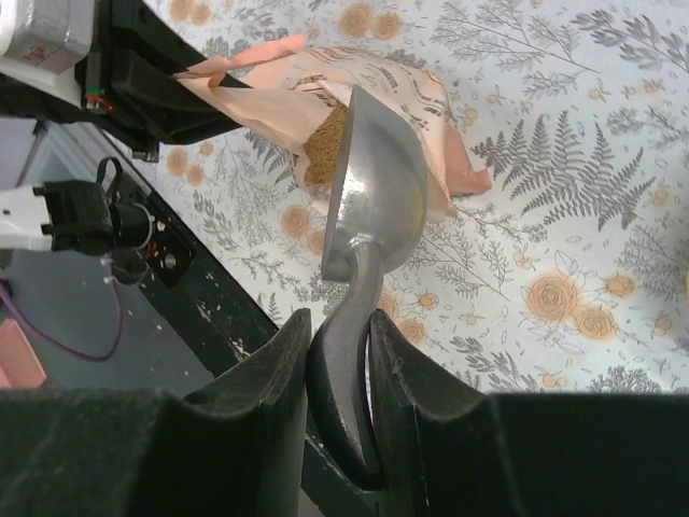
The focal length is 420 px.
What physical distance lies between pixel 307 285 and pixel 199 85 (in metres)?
0.294

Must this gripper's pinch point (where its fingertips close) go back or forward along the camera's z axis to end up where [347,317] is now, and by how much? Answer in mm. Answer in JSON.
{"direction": "back", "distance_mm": 18}

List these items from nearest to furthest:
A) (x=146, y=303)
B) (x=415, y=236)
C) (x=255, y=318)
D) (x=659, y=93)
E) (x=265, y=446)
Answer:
(x=265, y=446) → (x=415, y=236) → (x=659, y=93) → (x=255, y=318) → (x=146, y=303)

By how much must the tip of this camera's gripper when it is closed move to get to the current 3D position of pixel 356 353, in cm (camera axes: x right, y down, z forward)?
(0.5, 0.7, -2.7)

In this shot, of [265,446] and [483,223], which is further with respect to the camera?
[483,223]

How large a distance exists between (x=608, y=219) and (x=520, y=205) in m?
0.075

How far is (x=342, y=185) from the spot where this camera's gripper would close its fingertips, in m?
0.053

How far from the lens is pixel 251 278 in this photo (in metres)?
0.539

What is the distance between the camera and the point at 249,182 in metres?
0.539

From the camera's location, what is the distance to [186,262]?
1.909 ft

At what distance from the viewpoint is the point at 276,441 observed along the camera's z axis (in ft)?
0.235

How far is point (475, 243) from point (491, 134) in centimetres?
10.9

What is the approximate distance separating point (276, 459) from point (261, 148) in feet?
1.647

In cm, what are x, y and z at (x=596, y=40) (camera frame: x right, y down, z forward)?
(22.7, -20.1, 37.7)

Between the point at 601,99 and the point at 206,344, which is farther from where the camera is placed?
the point at 206,344

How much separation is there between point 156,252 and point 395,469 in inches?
23.62

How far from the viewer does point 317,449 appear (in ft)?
1.637

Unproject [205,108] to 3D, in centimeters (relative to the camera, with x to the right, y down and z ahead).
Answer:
(-9.1, -10.1, 27.5)

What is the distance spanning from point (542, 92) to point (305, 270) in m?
0.309

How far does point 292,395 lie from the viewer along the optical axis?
9.0 centimetres

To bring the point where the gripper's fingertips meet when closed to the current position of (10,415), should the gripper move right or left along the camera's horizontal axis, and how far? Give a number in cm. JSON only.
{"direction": "left", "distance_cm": 2.5}

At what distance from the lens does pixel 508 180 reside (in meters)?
0.409

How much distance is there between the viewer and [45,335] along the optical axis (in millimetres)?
726

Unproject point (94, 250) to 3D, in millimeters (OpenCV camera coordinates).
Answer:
(-314, -16, 525)

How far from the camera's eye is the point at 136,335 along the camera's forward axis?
63.0 centimetres

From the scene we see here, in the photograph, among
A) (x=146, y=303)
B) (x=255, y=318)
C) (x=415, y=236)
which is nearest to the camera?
(x=415, y=236)

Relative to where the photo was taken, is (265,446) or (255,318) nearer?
(265,446)
